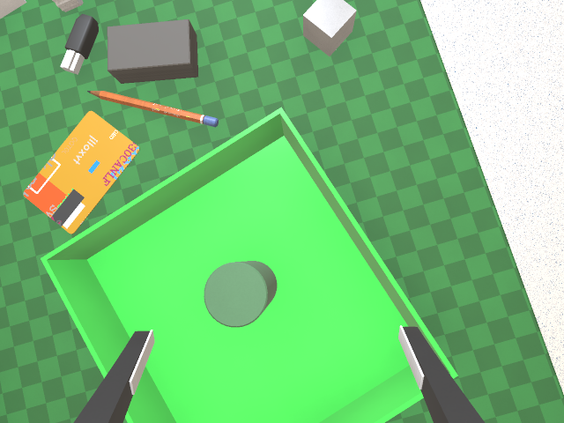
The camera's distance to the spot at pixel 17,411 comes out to 11.8 inches.
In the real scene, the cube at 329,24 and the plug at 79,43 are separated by 7.6 inches, point to point.
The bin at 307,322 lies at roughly 11.5 inches from the camera.
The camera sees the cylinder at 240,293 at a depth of 8.8 inches.
